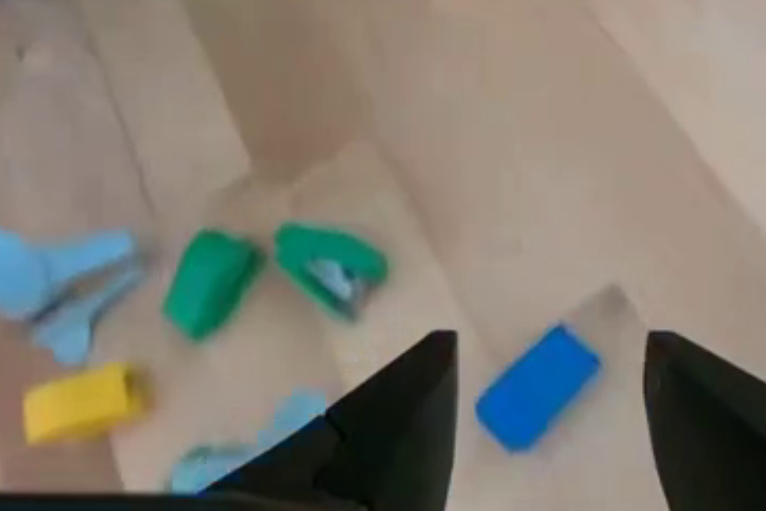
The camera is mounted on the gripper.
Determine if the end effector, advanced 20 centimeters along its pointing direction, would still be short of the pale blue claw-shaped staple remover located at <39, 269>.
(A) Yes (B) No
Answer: (B)
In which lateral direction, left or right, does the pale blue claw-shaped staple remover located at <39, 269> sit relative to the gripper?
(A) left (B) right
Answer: (A)
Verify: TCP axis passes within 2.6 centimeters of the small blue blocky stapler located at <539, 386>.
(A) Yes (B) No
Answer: (B)
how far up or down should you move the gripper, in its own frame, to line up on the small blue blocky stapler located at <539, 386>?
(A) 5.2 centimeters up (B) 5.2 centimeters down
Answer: (B)
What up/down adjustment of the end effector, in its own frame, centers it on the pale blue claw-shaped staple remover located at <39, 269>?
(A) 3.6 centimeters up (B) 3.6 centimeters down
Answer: (B)
